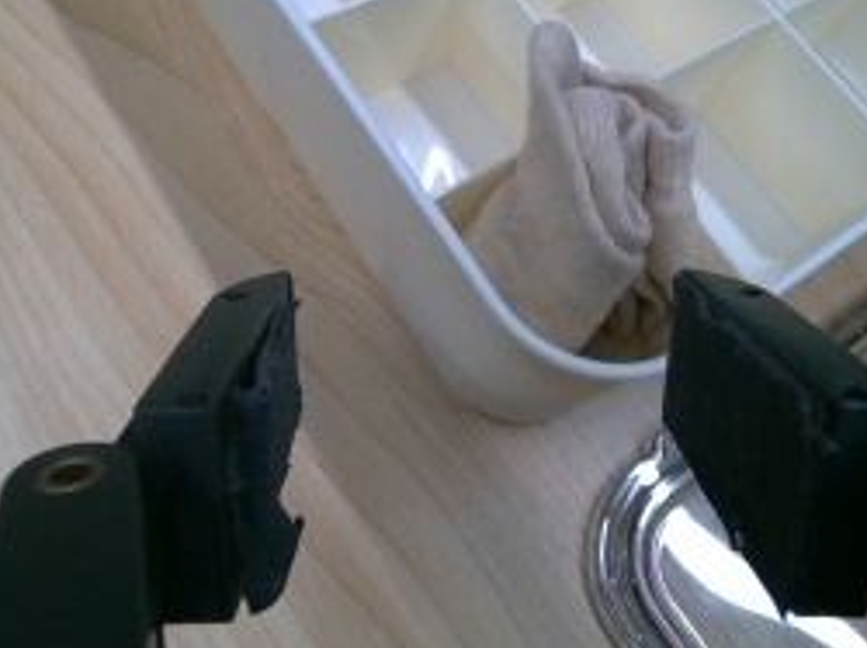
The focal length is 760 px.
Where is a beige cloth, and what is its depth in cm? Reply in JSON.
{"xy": [580, 233], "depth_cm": 14.6}
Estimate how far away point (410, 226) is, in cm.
15.2
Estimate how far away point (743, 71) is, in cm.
22.7
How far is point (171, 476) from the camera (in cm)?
7.0
